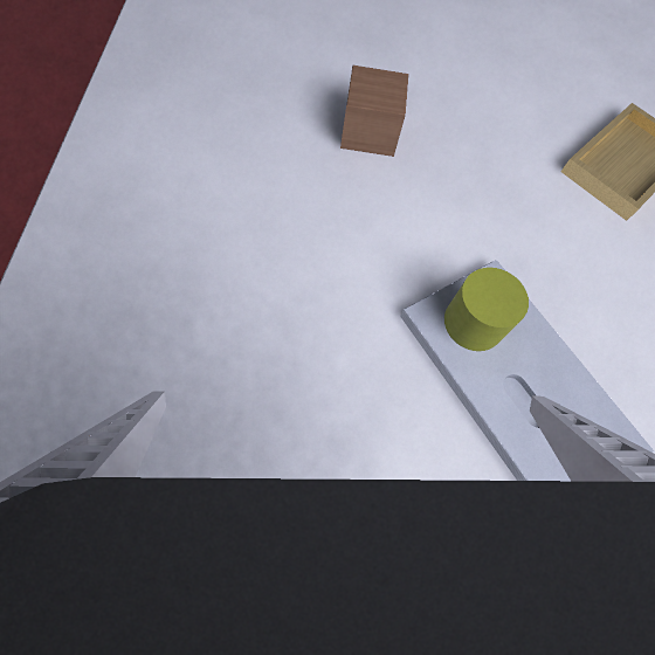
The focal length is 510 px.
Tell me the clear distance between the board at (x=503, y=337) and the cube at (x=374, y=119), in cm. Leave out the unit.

9.8

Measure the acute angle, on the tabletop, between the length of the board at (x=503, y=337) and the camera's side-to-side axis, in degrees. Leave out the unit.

59

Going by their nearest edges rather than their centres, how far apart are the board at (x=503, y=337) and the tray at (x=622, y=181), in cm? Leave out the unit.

9.6

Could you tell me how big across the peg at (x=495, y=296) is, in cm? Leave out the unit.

3.3

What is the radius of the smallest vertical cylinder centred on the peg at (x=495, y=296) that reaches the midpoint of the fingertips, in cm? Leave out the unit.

11.3

